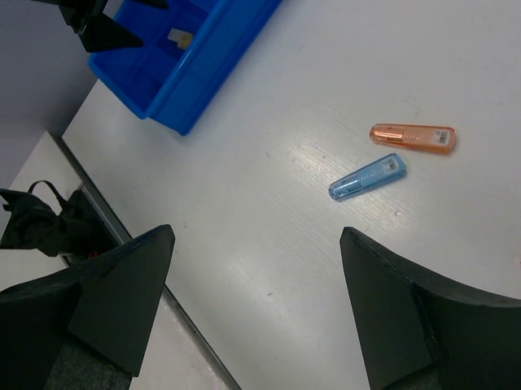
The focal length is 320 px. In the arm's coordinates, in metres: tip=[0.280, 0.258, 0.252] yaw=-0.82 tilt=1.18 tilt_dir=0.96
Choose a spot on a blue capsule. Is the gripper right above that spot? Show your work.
Blue capsule: at (368, 177)
Spot straight below the gripper: (358, 258)
Error right in the picture ~ 0.020 m
Error up in the picture ~ 0.086 m
Picture right, in the arm's axes = (cos(yaw), sin(yaw)) = (cos(-0.82), sin(-0.82)) = (0.682, -0.731)
Picture up, in the arm's axes = (-sin(yaw), cos(yaw)) = (0.731, 0.682)
Move = error right * picture right + error up * picture up = 0.020 * (0.682, -0.731) + 0.086 * (0.731, 0.682) = (0.077, 0.044) m
Target = tip + move = (0.280, 0.258) + (0.077, 0.044) = (0.357, 0.302) m
Length of the move = sqrt(0.077**2 + 0.044**2) = 0.089 m
Lined up (within 0.02 m)? 0.089 >= 0.02, so no
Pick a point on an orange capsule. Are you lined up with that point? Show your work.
Orange capsule: at (412, 136)
Spot straight below the gripper: (358, 258)
Error right in the picture ~ 0.069 m
Error up in the picture ~ 0.123 m
Picture right, in the arm's axes = (cos(yaw), sin(yaw)) = (cos(-0.82), sin(-0.82)) = (0.682, -0.731)
Picture up, in the arm's axes = (-sin(yaw), cos(yaw)) = (0.731, 0.682)
Move = error right * picture right + error up * picture up = 0.069 * (0.682, -0.731) + 0.123 * (0.731, 0.682) = (0.137, 0.033) m
Target = tip + move = (0.280, 0.258) + (0.137, 0.033) = (0.417, 0.291) m
Length of the move = sqrt(0.137**2 + 0.033**2) = 0.141 m
Lined up (within 0.02 m)? 0.141 >= 0.02, so no
